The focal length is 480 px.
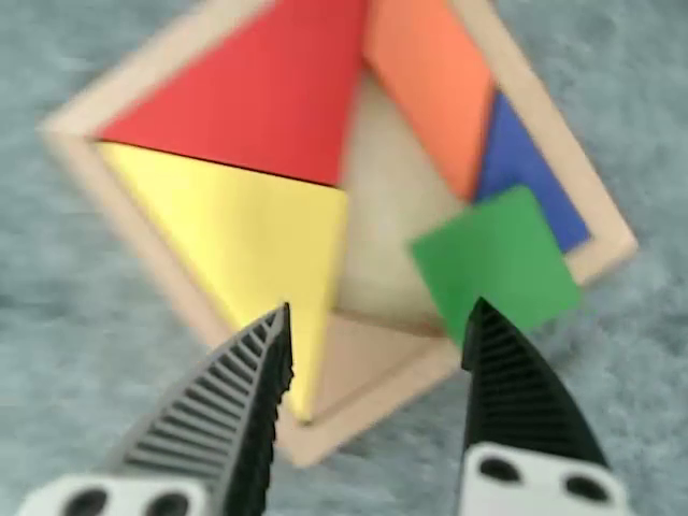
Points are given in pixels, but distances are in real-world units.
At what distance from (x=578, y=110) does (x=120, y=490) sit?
0.149m

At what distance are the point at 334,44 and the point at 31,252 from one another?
109 mm

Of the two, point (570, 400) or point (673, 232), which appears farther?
point (673, 232)

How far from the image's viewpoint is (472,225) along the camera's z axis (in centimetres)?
12.9

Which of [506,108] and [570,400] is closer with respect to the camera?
[570,400]

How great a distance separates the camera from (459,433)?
0.505 ft

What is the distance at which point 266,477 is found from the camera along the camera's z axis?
0.094m

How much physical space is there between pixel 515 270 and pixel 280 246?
0.065m

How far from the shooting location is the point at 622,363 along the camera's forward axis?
0.152 m

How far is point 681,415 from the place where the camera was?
154 mm

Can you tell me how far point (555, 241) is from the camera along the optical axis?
0.429ft

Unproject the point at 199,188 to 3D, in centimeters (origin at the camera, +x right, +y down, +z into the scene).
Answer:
(-4.1, -2.1, 13.9)

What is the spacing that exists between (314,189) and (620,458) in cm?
12.8

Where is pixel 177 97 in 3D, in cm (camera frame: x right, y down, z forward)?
(-4.6, -4.6, 13.6)

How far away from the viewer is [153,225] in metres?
0.140

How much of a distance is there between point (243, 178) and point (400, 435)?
9.3cm

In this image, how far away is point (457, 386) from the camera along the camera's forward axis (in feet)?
0.501

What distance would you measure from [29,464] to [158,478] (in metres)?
0.114

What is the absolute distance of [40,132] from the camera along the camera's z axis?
0.474ft

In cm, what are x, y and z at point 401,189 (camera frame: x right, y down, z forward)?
(1.7, -2.1, 14.3)
